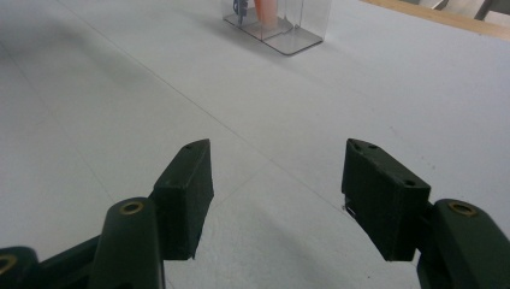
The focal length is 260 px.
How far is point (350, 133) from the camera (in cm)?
19.7
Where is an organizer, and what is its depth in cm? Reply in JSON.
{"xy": [285, 22], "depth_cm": 24.7}
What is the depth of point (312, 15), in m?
0.257
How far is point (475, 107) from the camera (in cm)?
21.2
